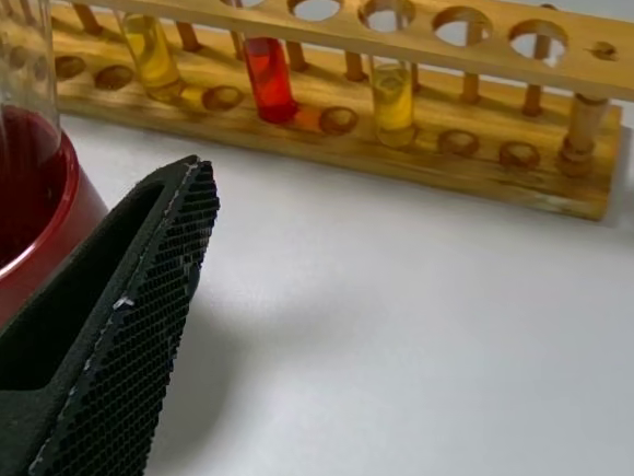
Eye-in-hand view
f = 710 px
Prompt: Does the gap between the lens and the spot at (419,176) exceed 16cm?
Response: yes

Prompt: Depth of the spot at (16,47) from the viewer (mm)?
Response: 235mm

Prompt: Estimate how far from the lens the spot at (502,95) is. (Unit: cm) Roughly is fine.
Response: 34cm

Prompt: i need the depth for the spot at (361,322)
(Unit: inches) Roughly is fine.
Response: 12in

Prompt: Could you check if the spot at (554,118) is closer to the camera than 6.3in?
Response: no

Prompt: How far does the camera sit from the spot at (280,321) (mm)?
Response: 303mm

